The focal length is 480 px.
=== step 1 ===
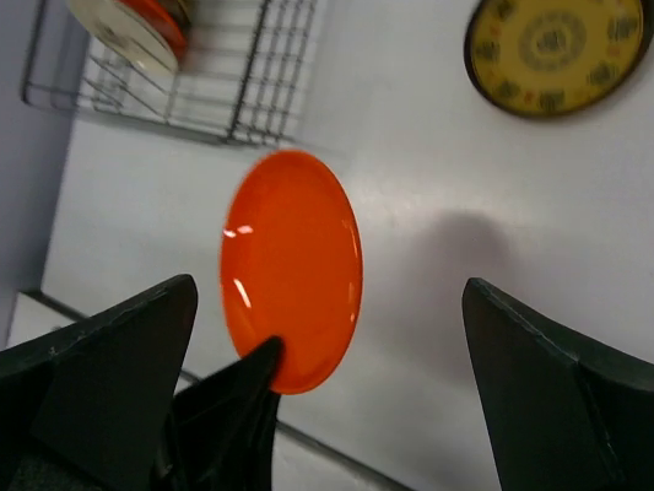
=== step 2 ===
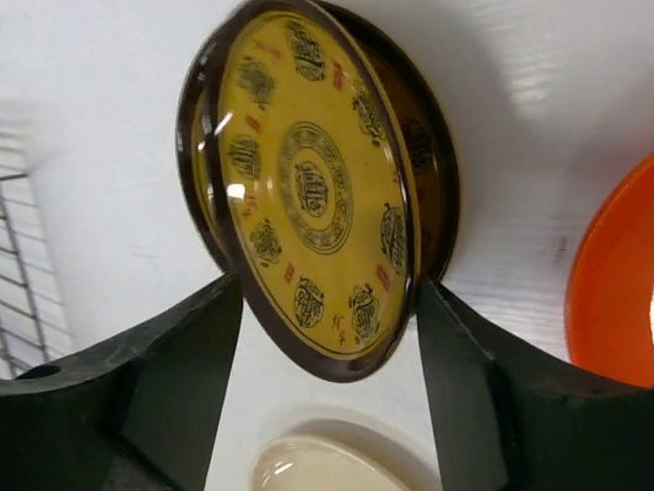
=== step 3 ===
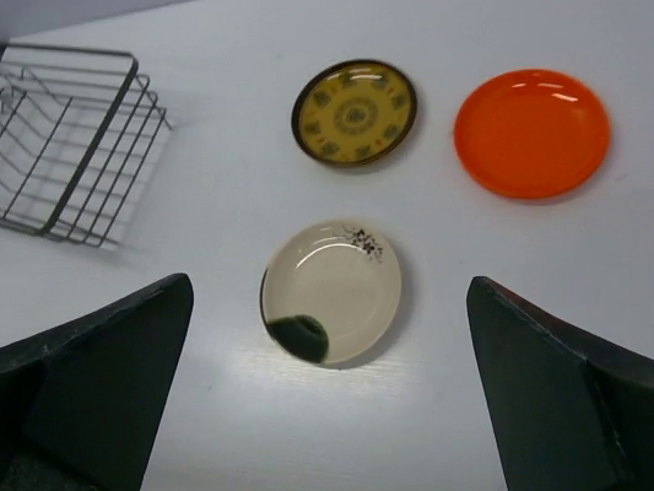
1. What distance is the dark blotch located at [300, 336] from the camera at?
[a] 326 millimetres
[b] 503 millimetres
[b] 503 millimetres
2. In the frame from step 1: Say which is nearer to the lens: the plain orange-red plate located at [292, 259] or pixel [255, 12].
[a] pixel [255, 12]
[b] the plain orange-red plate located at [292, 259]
[b] the plain orange-red plate located at [292, 259]
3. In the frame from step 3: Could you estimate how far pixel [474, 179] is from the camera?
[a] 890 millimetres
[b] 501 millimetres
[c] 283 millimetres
[b] 501 millimetres
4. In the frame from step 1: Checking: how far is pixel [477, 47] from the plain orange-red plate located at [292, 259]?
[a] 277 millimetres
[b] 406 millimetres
[a] 277 millimetres
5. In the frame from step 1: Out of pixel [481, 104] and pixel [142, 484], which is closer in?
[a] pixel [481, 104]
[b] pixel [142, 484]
[b] pixel [142, 484]
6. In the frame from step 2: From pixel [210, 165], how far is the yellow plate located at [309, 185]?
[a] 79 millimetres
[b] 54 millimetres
[b] 54 millimetres
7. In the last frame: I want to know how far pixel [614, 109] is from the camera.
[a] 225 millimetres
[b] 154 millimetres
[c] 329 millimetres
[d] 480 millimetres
[d] 480 millimetres
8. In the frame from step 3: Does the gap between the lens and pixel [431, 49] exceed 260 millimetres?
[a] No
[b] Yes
[b] Yes
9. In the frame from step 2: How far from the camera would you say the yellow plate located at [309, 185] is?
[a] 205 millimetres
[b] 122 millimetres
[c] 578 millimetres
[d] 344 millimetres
[a] 205 millimetres
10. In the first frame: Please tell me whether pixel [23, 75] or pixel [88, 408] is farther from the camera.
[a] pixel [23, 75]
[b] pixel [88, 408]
[a] pixel [23, 75]
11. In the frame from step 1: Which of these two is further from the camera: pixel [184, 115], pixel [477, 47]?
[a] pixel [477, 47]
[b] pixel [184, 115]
[b] pixel [184, 115]
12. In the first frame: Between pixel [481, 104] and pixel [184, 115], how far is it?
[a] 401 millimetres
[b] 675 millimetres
[a] 401 millimetres
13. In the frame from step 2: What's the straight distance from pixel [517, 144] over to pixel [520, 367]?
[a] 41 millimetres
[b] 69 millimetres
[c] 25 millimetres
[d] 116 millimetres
[d] 116 millimetres
